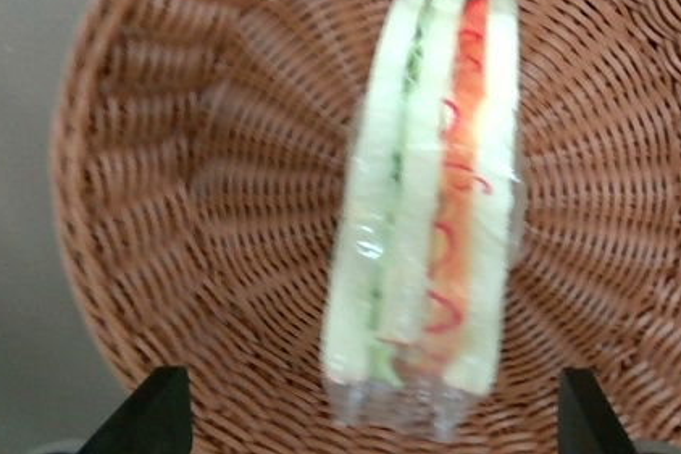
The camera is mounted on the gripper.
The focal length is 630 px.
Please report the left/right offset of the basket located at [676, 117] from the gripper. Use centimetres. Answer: Maybe 12 cm to the right.
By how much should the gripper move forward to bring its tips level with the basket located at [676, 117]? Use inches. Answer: That'd be 4 in.
